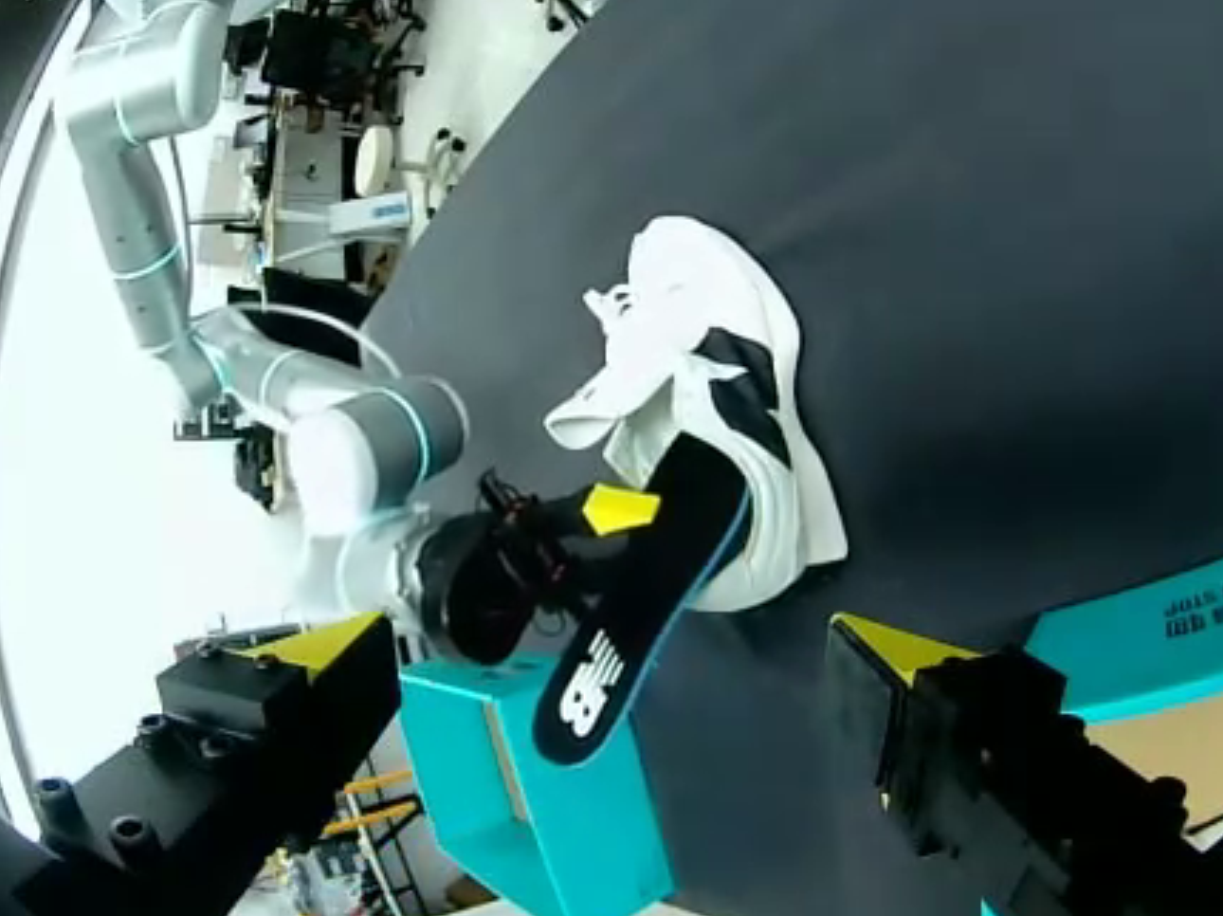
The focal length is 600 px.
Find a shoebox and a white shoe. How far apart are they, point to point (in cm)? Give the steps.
Shoebox: pixel (564, 840), depth ≈ 45.5 cm
White shoe: pixel (703, 334), depth ≈ 39.3 cm
Difference across the image ≈ 47.2 cm
Depth difference = 45.5 − 39.3 = 6.2 cm
Distance = √(difference across the image² + depth difference²) = √(47.2² + 6.2²) = 47.6 cm
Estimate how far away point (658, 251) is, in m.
0.435
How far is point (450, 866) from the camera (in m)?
2.637
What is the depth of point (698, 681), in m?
0.483
